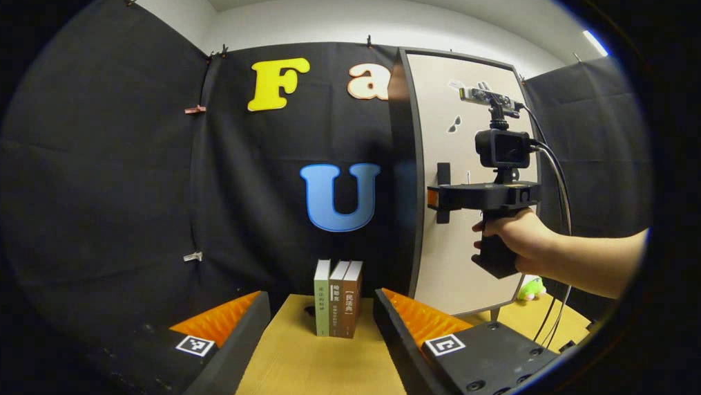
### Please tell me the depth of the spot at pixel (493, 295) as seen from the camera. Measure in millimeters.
515 millimeters

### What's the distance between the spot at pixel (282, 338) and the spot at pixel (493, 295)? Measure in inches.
27.1 inches

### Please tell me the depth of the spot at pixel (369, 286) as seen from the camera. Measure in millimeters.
944 millimeters

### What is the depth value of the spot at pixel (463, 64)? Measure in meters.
0.468 meters

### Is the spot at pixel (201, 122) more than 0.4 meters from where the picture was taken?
Yes

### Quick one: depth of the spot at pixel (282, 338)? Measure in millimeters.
568 millimeters

